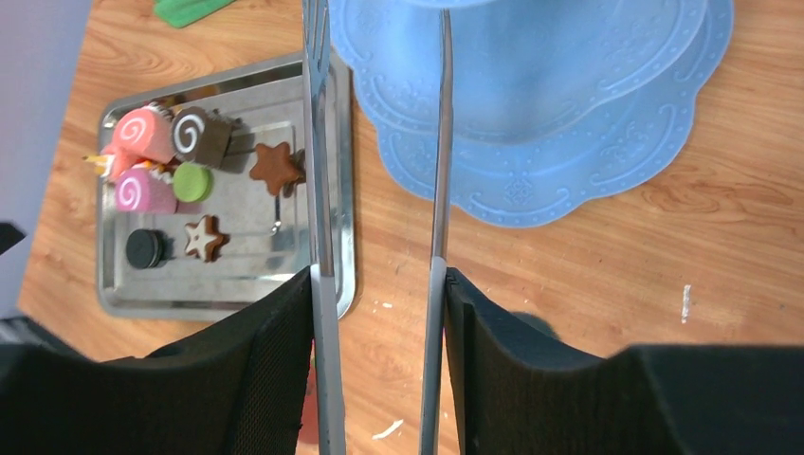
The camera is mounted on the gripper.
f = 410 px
Pushing it away from the image centre, which direction does the brown star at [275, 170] go: right or left?
left
If I put my fingers on the right side of the round pink cake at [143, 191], from the camera's view, are they between the round pink cake and the brown star?
yes
From the camera's view, which side of the round pink cake, left or right, is nearer to the gripper?
right
